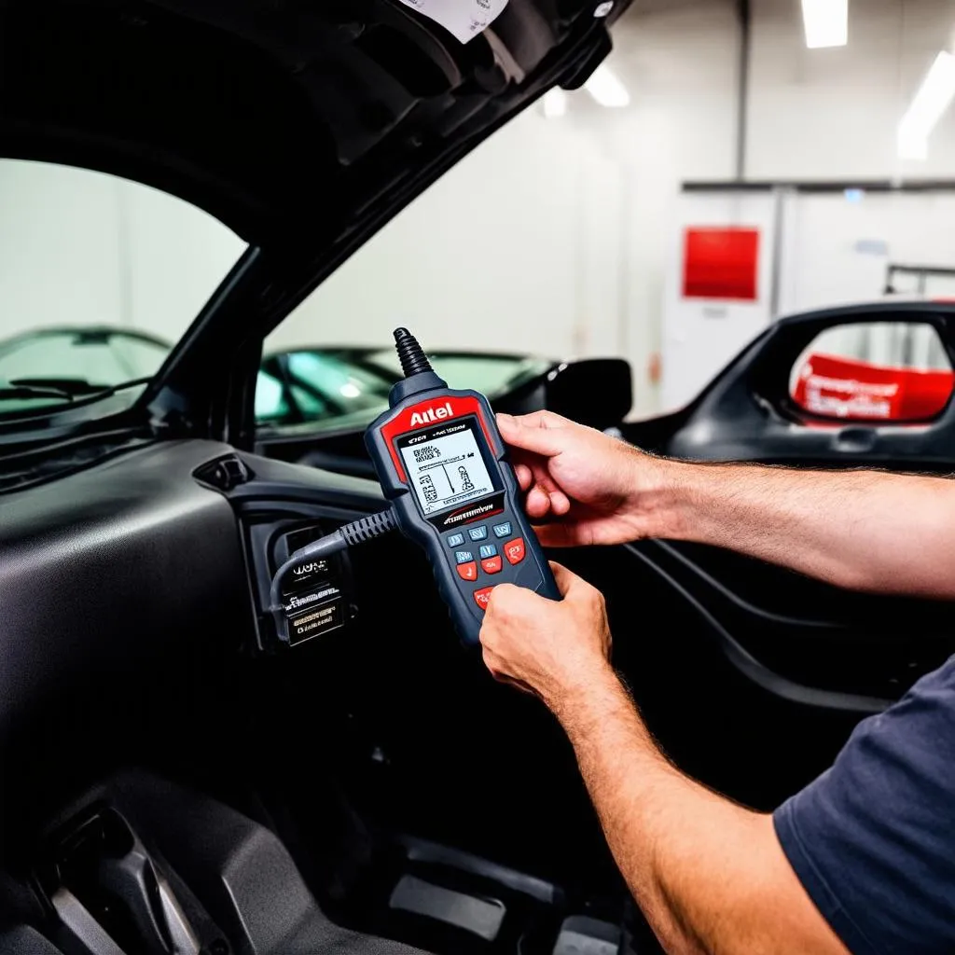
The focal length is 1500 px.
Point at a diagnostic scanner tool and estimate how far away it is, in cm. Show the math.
Pixel: (453, 489)
Edge pixels: (396, 331), (477, 641)
Apparent size = √((477 - 396)² + (641 - 331)²) = 320 px
Actual size ≈ 22.0 cm
Distance = focal length × actual size / apparent size = 1500 × 22.0 / 320 = 103.1 cm
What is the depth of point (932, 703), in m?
0.842
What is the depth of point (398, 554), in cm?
129.7
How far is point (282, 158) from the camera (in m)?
1.174
